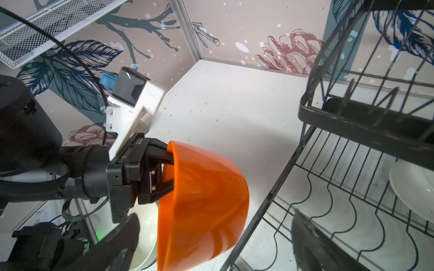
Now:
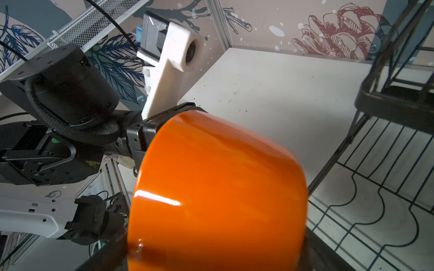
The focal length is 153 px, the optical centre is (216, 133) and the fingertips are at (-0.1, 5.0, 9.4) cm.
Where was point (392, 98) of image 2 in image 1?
[321, 111]
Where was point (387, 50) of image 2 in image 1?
[316, 73]
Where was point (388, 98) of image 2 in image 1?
[318, 111]
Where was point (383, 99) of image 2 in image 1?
[315, 112]
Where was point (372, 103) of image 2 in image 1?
[308, 115]
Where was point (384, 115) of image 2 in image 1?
[317, 124]
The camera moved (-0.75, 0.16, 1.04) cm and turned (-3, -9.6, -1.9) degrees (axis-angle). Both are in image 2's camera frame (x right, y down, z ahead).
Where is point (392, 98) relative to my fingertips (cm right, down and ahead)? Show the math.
Match in image 1: (321, 111)
Lens distortion: small
With the camera's turn undone = (321, 111) rotated by (3, 9.6, 1.9) degrees = (366, 103)
Parallax in x = 366 - 392 = -26 px
Pixels from centre = 366 - 216 = 150 px
Depth = (focal length * move right - pixels from centre * move ahead) / parallax = (153 * (-0.75) - 150 * 1.04) / (-26) = (-114.75 - 156) / (-26) = -270.75 / (-26) = 10.4 cm
Right of the camera ~ 12.1 cm
Down from the camera ~ -2.3 cm
From the fingertips = (right, down, depth) - fingertips = (12.1, -2.3, 10.4) - (-0.1, 5.0, 9.4) = (12.2, -7.3, 1.0) cm
Would closing now pinch that exact spot? no
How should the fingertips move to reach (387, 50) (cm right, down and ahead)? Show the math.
Match in image 1: (316, 73)
Lens distortion: small
With the camera's turn undone = (316, 73) rotated by (3, 9.6, 1.9) degrees = (363, 58)
Parallax in x = 363 - 387 = -24 px
Pixels from centre = 363 - 216 = 147 px
Depth = (focal length * move right - pixels from centre * move ahead) / parallax = (153 * (-0.75) - 147 * 1.04) / (-24) = (-114.75 - 152.88) / (-24) = -267.63 / (-24) = 11.2 cm
Right of the camera ~ 12.6 cm
Down from the camera ~ -5.7 cm
From the fingertips = (right, down, depth) - fingertips = (12.6, -5.7, 11.2) - (-0.1, 5.0, 9.4) = (12.7, -10.7, 1.8) cm
Would closing now pinch that exact spot? no
